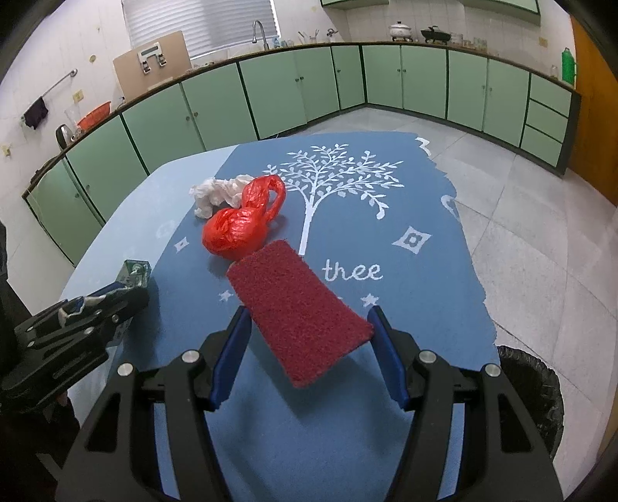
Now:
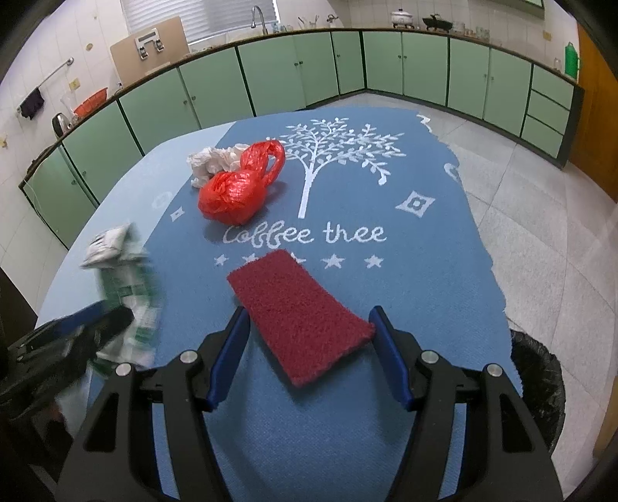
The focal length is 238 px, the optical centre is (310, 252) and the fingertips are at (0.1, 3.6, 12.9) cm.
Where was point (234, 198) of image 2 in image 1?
[237, 237]
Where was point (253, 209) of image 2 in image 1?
[256, 247]
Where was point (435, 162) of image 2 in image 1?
[432, 193]
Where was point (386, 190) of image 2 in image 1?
[383, 225]
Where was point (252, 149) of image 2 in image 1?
[254, 185]
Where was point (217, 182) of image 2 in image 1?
[220, 220]
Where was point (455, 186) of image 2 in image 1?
[451, 219]
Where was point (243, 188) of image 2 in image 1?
[245, 226]
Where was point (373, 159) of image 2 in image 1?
[372, 191]
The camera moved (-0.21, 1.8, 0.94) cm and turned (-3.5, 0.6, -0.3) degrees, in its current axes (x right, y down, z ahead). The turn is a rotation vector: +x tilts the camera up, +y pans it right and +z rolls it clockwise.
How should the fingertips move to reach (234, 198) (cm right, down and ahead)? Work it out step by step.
Match in image 1: (237, 237)
Lens distortion: too large to triangulate
Estimated depth: about 17.5 cm
Right of the camera: about -5.9 cm
Down from the camera: about -4.3 cm
From the fingertips = (right, down, depth) - fingertips = (-5.9, -4.3, 17.5) - (0.1, 3.6, 12.9) = (-6.0, -7.9, 4.6) cm
Between the fingers? no
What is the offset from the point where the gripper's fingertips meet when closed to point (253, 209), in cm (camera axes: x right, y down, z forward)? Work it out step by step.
Match in image 1: (256, 247)
Lens distortion: small
Without the rotation = (256, 247) rotated by (3.5, -0.6, 0.3) degrees = (253, 232)
Parallax in y = 232 - 209 = 23 px
Pixels from centre = 232 - 252 = -20 px
Depth = (focal length * move down - pixels from centre * move ahead) / parallax = (238 * 1.8 - (-20) * 0.94) / 23 = (428.4 - (-18.8)) / 23 = 447.2 / 23 = 19.4 cm
Right of the camera = (x - centre x) * depth / focal length = (253 - 310) * 19.4 / 238 = -4.6 cm
Down from the camera = (y - centre y) * depth / focal length = (209 - 252) * 19.4 / 238 = -3.5 cm
From the fingertips = (right, down, depth) - fingertips = (-4.6, -3.5, 19.4) - (0.1, 3.6, 12.9) = (-4.7, -7.1, 6.5) cm
Between the fingers? no
